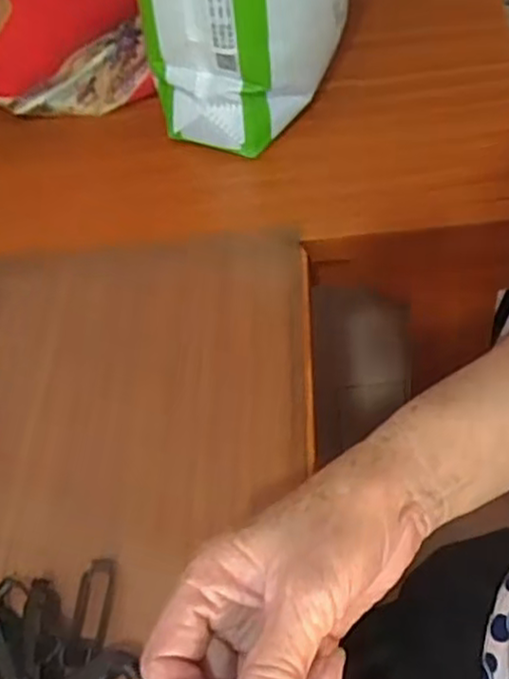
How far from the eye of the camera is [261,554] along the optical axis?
10.41 inches

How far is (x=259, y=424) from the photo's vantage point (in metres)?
0.440

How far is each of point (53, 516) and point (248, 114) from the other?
33.9 cm

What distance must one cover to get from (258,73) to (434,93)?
0.173m

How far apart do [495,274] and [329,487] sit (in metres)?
0.402

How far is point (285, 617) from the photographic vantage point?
24.8 cm

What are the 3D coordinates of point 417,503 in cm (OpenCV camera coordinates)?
(6.8, 6.8, 28.6)

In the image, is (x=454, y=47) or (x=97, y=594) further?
(x=454, y=47)

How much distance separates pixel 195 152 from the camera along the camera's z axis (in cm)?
61.1

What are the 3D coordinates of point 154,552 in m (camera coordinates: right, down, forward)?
(-0.057, 0.124, 0.417)

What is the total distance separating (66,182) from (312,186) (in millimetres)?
213

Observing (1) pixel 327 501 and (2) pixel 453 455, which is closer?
(1) pixel 327 501

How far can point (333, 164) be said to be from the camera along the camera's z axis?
0.575 m

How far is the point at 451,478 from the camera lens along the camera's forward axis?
0.299 m

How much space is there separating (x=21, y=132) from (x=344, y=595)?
55.2 centimetres

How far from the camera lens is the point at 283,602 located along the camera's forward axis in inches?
9.84

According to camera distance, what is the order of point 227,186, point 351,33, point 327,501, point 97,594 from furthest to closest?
1. point 351,33
2. point 227,186
3. point 97,594
4. point 327,501

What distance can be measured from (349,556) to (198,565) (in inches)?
2.26

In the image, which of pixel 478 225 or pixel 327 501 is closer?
pixel 327 501

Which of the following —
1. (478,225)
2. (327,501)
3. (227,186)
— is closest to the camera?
(327,501)

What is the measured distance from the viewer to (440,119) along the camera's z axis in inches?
23.07

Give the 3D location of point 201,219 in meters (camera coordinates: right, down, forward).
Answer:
(-0.040, -0.097, 0.580)

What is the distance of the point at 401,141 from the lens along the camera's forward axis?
57.7 cm
